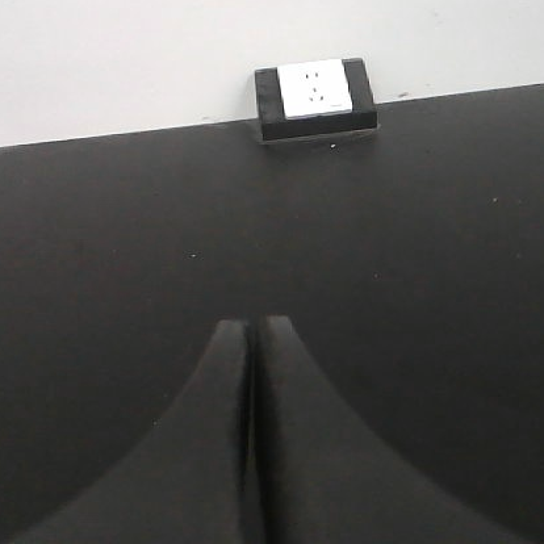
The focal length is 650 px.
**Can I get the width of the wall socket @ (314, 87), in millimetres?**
86 millimetres

